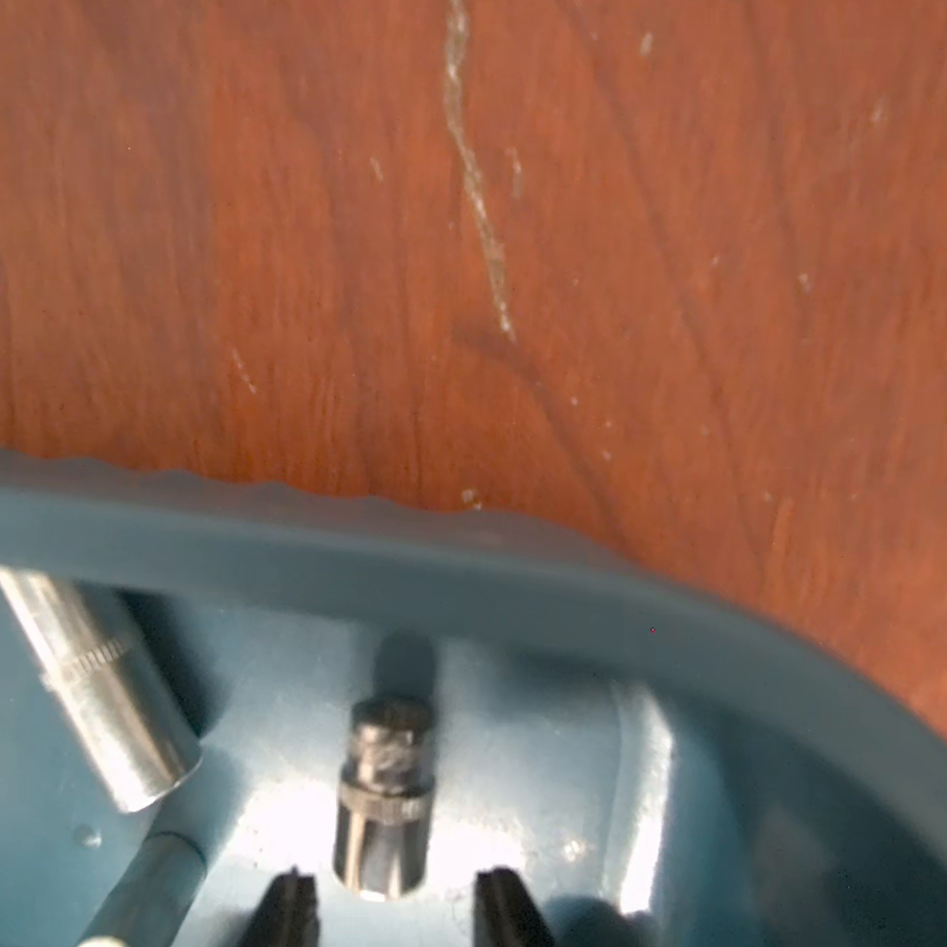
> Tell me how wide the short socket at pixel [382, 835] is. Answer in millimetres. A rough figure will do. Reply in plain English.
16mm
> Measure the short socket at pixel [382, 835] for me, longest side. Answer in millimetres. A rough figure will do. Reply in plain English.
Looks like 33mm.
